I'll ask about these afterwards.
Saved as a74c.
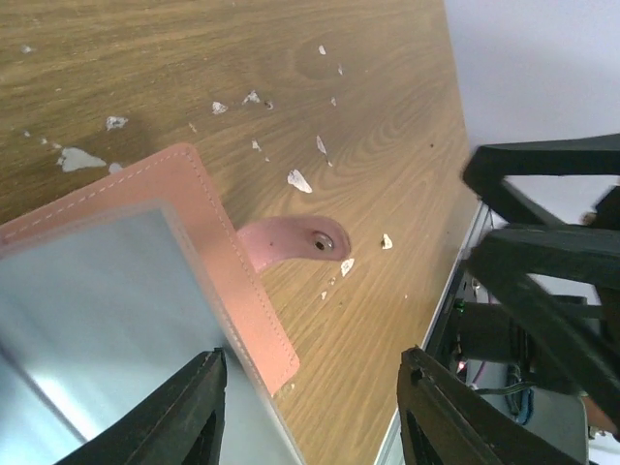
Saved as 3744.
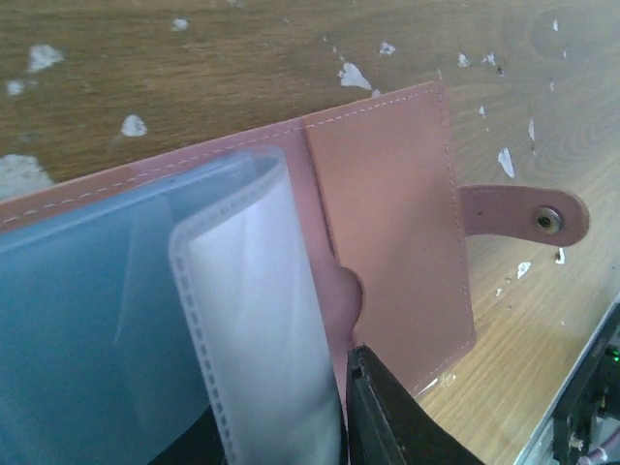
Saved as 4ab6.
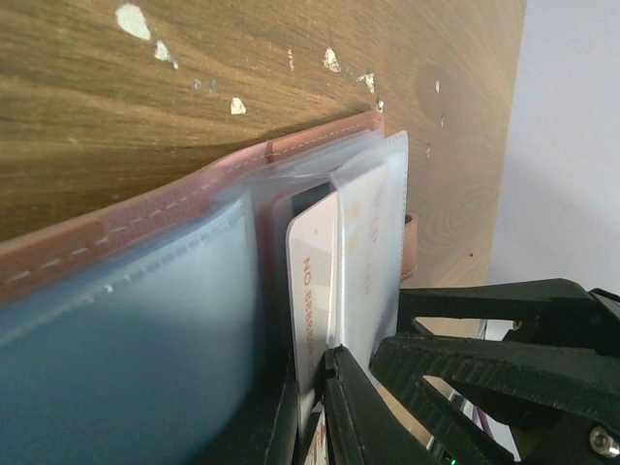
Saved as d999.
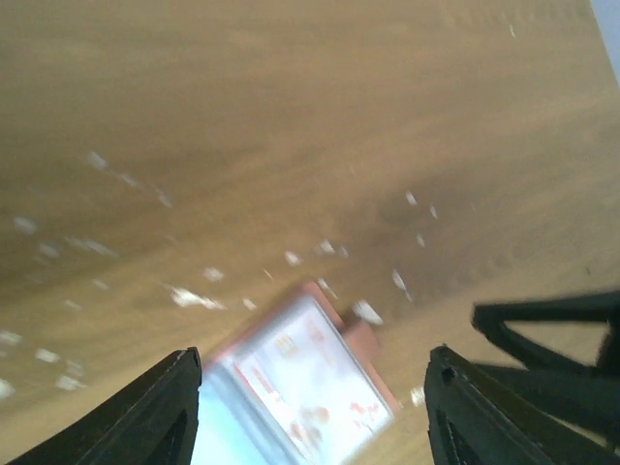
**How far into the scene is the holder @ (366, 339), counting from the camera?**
Somewhere near 24.4 centimetres.

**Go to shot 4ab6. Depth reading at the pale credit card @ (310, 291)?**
About 7.8 centimetres from the camera.

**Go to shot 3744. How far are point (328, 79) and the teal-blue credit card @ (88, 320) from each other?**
Around 8.7 centimetres.

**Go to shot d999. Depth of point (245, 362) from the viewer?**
Roughly 20.7 centimetres from the viewpoint.

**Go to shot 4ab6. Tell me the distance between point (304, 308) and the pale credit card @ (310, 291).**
Approximately 0.4 centimetres.

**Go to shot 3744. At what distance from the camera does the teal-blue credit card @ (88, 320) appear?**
Around 7.4 centimetres.

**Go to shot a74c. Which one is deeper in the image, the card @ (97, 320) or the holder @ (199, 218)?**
The holder is deeper.

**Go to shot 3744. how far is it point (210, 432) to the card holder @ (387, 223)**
That's roughly 8.8 centimetres.

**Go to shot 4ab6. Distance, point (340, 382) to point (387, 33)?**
Estimated: 11.2 centimetres.

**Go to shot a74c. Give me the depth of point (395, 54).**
34.0 centimetres or so.

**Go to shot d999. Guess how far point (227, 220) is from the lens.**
Roughly 22.4 centimetres from the viewpoint.

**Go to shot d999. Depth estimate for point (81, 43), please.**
It's 20.5 centimetres away.

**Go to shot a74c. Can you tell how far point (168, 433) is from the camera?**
It's 6.2 centimetres away.

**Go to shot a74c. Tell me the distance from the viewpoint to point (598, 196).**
Roughly 55.6 centimetres.

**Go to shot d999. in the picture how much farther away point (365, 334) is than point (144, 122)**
I'd say 3.2 centimetres.

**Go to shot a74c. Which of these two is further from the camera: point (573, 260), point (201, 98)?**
Point (201, 98) is the farther one.

